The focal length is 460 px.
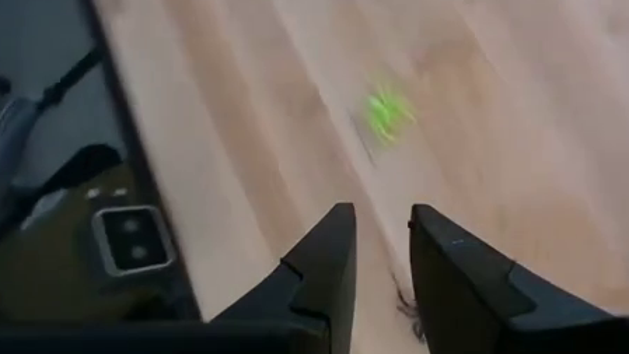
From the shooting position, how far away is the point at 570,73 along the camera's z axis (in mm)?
197

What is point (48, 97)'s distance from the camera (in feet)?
1.332

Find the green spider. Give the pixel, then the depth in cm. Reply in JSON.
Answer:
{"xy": [385, 114], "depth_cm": 24.3}

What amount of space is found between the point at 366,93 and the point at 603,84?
0.379 ft

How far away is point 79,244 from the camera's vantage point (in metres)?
0.287

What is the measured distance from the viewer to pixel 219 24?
12.16 inches

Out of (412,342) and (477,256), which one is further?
(412,342)

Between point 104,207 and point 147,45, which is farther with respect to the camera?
point 147,45

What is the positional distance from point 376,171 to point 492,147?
2.43 inches

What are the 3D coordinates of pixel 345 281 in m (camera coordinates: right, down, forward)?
(0.005, 0.017, 0.074)

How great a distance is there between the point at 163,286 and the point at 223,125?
0.110 metres

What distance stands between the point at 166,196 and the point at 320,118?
0.131 m

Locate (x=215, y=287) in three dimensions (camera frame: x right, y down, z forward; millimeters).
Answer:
(-62, 70, 298)

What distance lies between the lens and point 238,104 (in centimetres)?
29.6

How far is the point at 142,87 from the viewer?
13.57 inches

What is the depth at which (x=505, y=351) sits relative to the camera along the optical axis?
2.36 inches

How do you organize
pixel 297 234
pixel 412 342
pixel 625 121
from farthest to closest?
pixel 297 234 > pixel 412 342 > pixel 625 121

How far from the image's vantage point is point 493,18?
215 mm
